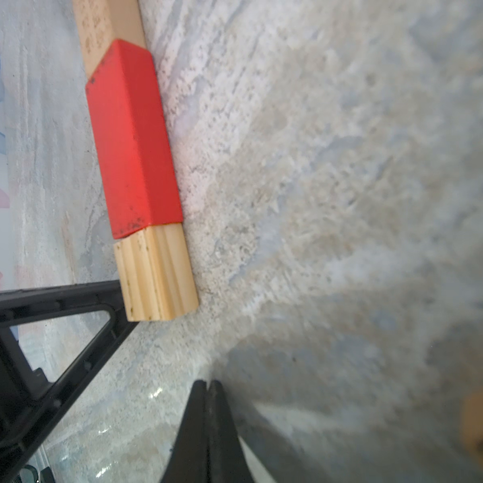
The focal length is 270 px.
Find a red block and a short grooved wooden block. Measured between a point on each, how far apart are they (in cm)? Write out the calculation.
Red block: pixel (121, 87), depth: about 9.3 cm
Short grooved wooden block: pixel (151, 255), depth: about 9.3 cm
Difference in the image plane: about 5.5 cm
Depth difference = 9.3 - 9.3 = 0.0 cm
Distance = sqrt(difference in the image plane^2 + depth difference^2) = sqrt(5.5^2 + 0.0^2) = 5.5 cm
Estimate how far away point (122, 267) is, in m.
0.107
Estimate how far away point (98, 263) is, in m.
0.158
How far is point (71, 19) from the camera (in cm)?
14.6
